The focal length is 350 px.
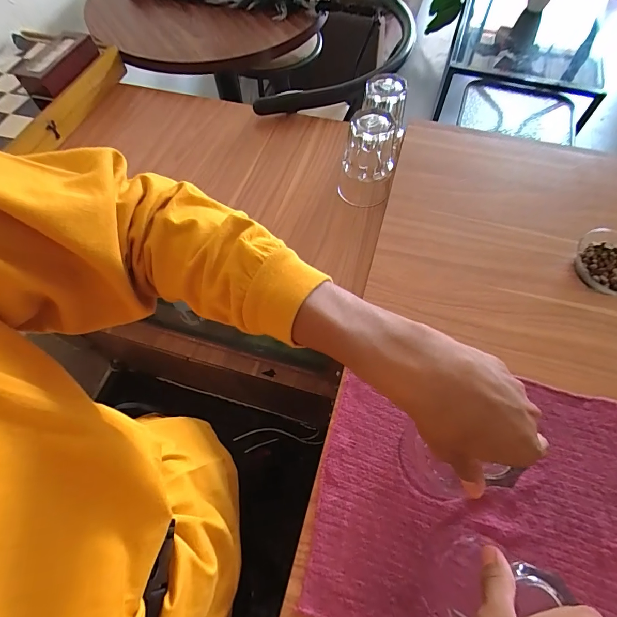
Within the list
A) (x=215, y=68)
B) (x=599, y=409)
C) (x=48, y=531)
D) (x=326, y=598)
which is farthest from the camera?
(x=215, y=68)

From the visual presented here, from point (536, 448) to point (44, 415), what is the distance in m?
0.309

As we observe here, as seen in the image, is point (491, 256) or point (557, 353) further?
point (491, 256)

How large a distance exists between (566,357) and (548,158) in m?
0.349

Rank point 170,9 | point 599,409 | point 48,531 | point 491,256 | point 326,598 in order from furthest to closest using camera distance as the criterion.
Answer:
point 170,9, point 491,256, point 599,409, point 326,598, point 48,531

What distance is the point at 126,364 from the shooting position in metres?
1.407

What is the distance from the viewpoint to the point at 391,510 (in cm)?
37.9

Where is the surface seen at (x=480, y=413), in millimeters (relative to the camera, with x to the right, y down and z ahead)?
(101, 61, 207)

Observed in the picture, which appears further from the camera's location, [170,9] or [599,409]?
[170,9]

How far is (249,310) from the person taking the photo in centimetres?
24.7

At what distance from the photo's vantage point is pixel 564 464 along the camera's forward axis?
0.394 metres

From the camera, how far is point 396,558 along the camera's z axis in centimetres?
36.0

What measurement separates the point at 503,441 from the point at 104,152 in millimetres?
331

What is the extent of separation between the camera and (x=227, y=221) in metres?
0.256

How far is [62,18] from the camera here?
35.76 inches

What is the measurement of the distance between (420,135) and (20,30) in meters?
0.936

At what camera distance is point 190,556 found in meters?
0.331

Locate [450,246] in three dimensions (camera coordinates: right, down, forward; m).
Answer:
(0.213, -0.093, 0.532)

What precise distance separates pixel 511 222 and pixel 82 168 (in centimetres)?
56.8

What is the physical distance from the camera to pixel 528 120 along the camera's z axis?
1385mm

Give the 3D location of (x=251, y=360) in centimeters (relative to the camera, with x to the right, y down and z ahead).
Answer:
(-15.1, 13.9, 94.7)

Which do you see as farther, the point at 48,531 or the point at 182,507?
the point at 182,507

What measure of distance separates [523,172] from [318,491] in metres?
0.591
